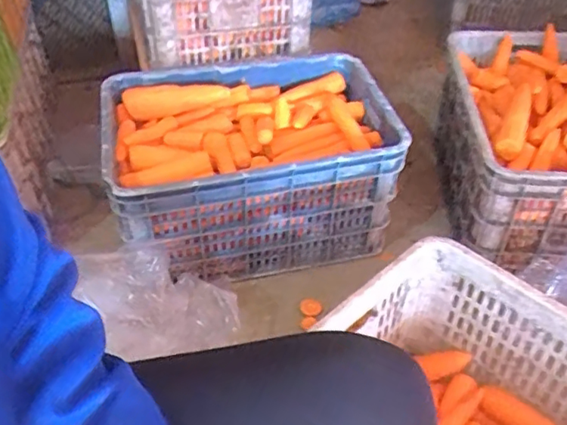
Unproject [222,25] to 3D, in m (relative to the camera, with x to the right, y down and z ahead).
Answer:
(-0.123, -0.377, 1.152)

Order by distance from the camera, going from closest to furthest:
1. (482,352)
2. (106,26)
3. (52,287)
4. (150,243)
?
(52,287) < (482,352) < (150,243) < (106,26)

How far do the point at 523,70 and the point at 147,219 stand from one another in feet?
2.87

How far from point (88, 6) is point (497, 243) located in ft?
4.18

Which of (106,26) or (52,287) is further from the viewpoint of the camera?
(106,26)

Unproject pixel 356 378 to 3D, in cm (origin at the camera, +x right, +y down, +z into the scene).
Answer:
(5.1, 11.6, 39.8)

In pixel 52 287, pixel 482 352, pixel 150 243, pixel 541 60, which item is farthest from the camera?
pixel 541 60

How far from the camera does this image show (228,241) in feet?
3.40

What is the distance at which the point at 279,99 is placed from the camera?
3.788 ft

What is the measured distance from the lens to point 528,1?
158.1cm

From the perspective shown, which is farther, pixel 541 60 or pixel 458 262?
pixel 541 60

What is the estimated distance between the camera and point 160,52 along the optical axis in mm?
1165

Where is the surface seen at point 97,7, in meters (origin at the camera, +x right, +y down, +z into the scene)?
(-0.521, -0.574, 1.599)

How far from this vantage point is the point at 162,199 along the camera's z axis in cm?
90.6

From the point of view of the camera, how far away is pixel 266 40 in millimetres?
1202

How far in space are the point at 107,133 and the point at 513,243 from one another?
73.7 cm

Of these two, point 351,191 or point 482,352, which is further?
point 351,191

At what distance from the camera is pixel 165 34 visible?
113.9 cm

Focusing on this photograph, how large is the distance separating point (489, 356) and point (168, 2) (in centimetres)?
85.2

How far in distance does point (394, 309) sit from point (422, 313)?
91 millimetres

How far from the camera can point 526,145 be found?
1020mm

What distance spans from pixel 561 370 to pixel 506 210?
1.035 feet

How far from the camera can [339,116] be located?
1.12 metres
